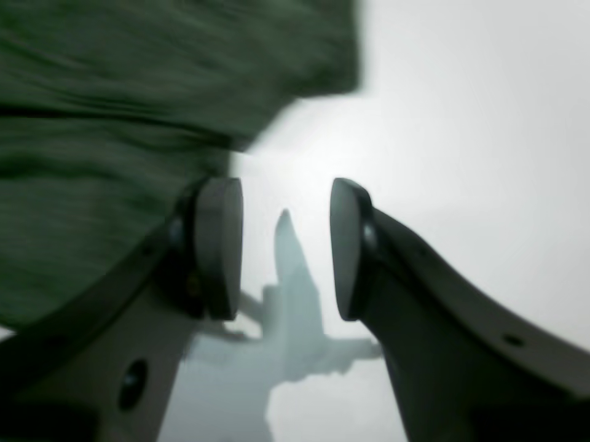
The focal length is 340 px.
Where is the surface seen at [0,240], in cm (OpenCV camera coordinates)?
(-14.5, 1.0, 16.8)

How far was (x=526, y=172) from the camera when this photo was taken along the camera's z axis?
18.6 cm

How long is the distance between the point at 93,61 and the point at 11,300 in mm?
124

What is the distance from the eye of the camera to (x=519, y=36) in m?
0.183

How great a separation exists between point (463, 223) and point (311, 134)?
0.321 feet

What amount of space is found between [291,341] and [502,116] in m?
0.171

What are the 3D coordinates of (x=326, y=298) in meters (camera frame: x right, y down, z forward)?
(0.017, 0.042, 0.184)

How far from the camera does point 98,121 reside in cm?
17.0

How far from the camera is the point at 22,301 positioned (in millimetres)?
163

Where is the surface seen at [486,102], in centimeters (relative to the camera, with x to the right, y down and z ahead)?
(10.6, -6.6, 18.3)

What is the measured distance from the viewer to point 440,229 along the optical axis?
0.606 feet

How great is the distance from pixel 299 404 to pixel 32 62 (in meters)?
0.224

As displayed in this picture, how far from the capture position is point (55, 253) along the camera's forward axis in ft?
0.535

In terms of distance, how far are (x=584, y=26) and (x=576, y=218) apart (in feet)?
0.359

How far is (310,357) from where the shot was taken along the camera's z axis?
0.612 ft

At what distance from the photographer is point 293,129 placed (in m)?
0.177

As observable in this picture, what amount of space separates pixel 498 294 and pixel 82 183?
0.755 ft

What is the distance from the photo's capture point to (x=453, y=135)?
18.2 cm
